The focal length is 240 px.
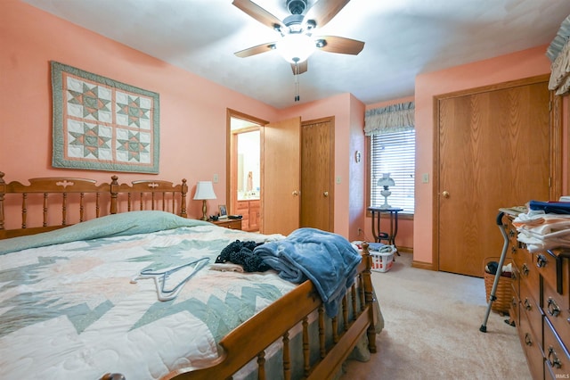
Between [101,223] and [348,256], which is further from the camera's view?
[101,223]

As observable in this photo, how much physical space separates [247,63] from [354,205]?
251cm

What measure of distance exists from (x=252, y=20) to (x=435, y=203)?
287 cm

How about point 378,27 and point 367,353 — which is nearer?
point 367,353

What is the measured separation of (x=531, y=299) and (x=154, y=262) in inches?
77.3

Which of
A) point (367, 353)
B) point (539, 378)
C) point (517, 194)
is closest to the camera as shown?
point (539, 378)

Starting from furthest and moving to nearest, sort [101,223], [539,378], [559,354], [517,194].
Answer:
[517,194] > [101,223] > [539,378] > [559,354]

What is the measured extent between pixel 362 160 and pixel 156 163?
3.19 m

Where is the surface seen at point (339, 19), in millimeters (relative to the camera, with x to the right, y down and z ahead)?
(468, -1456, 2074)

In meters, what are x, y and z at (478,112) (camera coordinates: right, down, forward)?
(2.23, -0.89, 2.80)

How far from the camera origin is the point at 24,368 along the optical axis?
0.49 m

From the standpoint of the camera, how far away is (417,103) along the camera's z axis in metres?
3.20

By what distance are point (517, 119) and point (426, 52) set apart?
4.02 feet

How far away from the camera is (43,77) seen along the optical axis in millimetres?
1993

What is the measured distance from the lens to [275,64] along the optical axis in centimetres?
286

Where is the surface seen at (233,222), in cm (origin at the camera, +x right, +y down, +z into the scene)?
(-67, 42, 316)

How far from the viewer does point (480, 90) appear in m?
2.79

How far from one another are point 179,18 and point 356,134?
2.85 m

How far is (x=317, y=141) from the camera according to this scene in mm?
4027

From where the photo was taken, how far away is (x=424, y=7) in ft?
6.35

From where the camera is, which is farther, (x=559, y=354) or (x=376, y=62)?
(x=376, y=62)

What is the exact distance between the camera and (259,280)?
0.99 m

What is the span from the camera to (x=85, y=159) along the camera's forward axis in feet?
7.20
